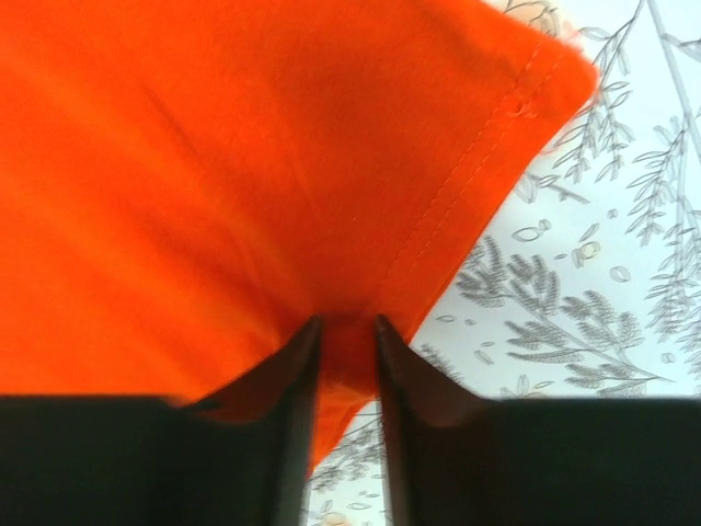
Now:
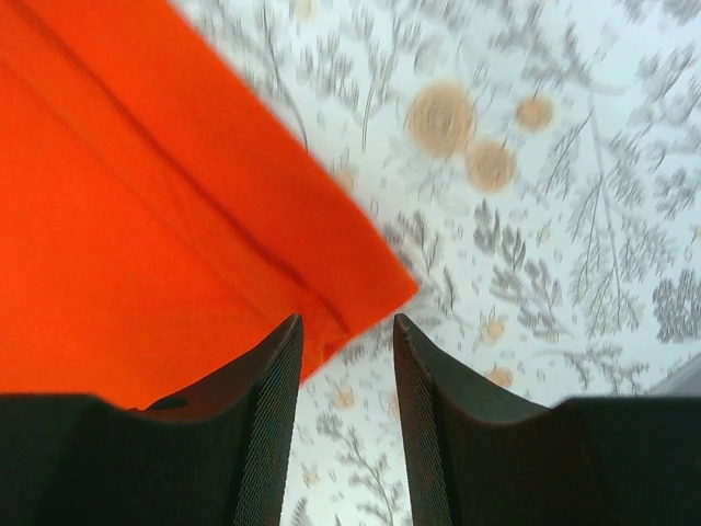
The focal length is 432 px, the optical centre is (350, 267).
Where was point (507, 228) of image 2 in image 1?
[517, 258]
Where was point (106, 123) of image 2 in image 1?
out of view
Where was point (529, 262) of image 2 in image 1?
[569, 297]
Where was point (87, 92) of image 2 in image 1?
out of view
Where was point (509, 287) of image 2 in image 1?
[544, 343]
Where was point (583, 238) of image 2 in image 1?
[663, 234]
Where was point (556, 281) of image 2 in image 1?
[626, 310]
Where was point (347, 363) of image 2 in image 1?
[325, 489]
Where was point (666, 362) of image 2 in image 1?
out of view
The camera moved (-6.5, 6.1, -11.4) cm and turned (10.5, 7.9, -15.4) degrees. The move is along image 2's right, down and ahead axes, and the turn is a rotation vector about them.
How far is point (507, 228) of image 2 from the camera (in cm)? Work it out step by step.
In image 1: (517, 258)
Lens distortion: small
Corrected for the turn = (517, 258) rotated by (-10.5, -7.9, 15.4) degrees = (441, 372)
Parallax in y = 372 - 228 = 144 px
Pixels from centre = 372 - 267 = 105 px
Depth = (focal length * move down - pixels from centre * move ahead) / parallax = (432 * 6.1 - 105 * (-11.4)) / 144 = (2635.2 - (-1197)) / 144 = 3832.2 / 144 = 26.6 cm
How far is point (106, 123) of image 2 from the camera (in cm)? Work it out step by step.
In image 1: out of view, so can't triangulate
Estimated depth: about 23.0 cm
